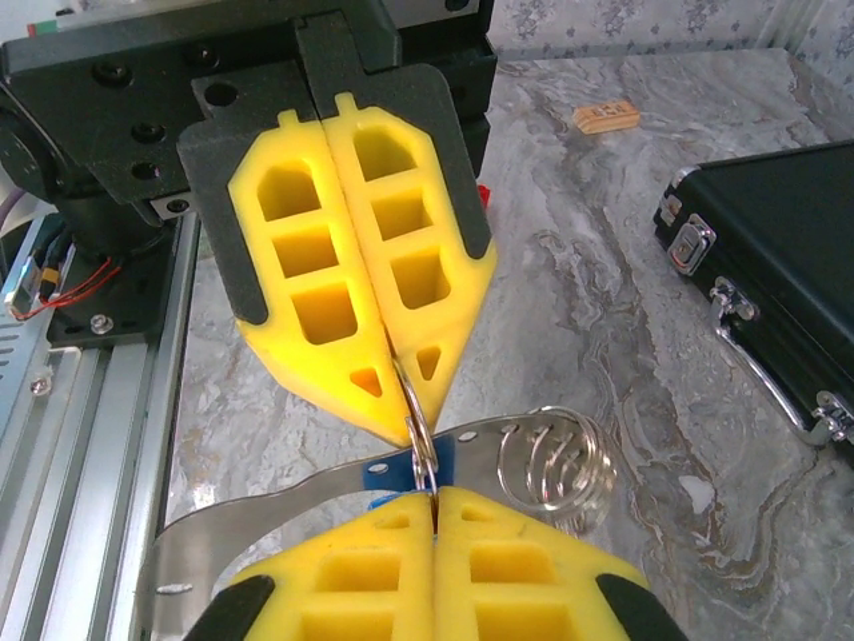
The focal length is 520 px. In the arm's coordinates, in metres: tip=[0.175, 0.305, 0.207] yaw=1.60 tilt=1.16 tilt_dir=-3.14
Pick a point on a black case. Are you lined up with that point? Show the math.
Black case: at (757, 227)
Where the gripper would land if lowered straight down: below the image
Gap right in the image ≈ 0.221 m
Gap up in the image ≈ 0.231 m
Image right, in the arm's axes = (cos(yaw), sin(yaw)) = (cos(1.60), sin(1.60)) = (-0.029, 1.000)
Image up, in the arm's axes = (-sin(yaw), cos(yaw)) = (-1.000, -0.029)
Move = gap right × image right + gap up × image up = 0.221 × (-0.029, 1.000) + 0.231 × (-1.000, -0.029) = (-0.237, 0.214) m
Target = tip + move = (0.175, 0.305) + (-0.237, 0.214) = (-0.062, 0.519) m
Distance to move = √((-0.237)² + 0.214²) = 0.319 m
Lined up (within 0.02 m)? 0.319 ≥ 0.02, so no
